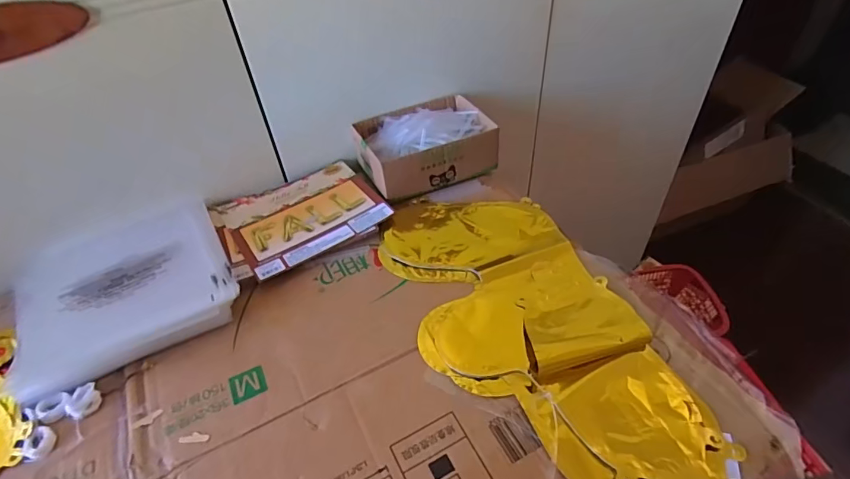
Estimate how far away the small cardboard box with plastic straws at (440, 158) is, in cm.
67.2
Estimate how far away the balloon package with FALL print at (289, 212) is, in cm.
62.4
